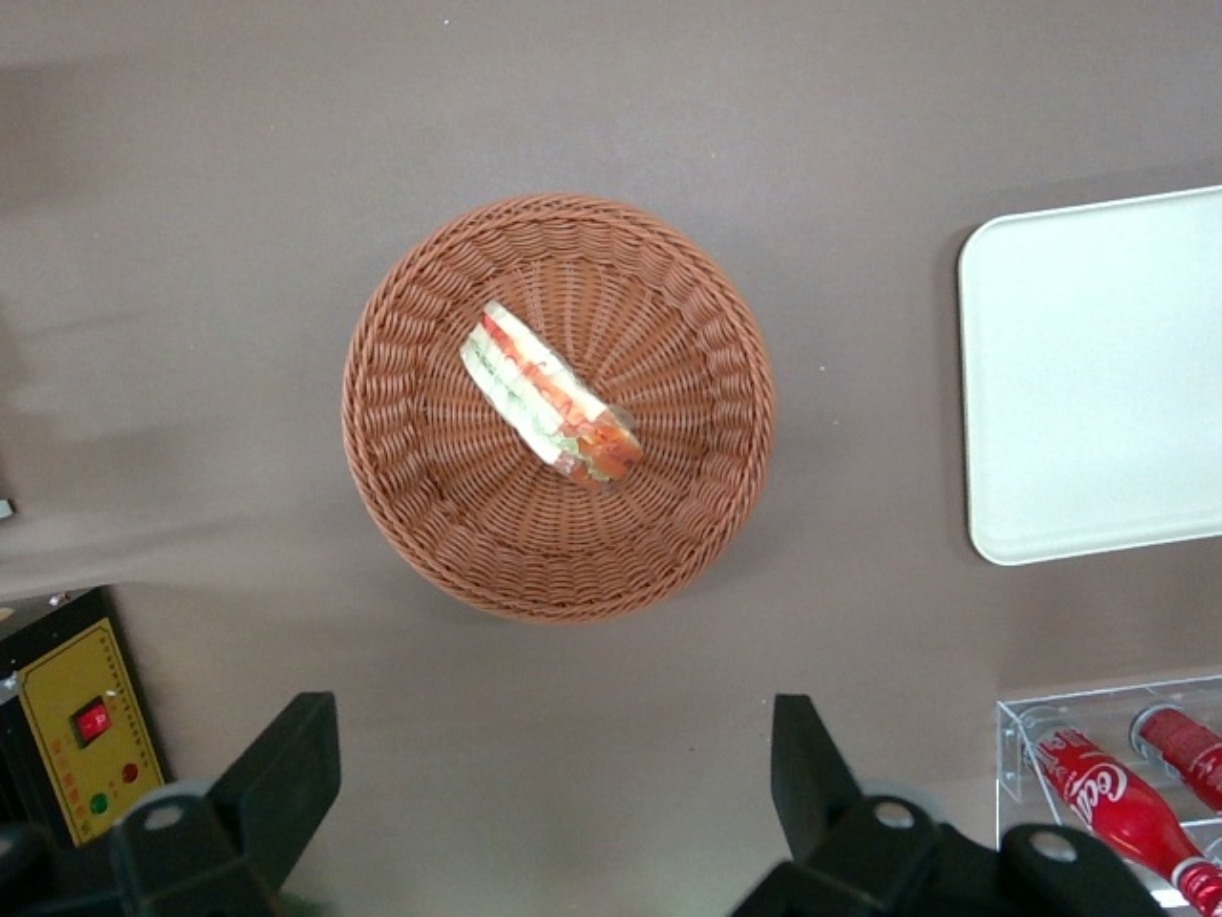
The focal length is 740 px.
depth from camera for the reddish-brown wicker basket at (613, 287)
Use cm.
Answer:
About 52.8 cm
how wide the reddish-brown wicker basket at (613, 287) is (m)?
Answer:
About 0.289 m
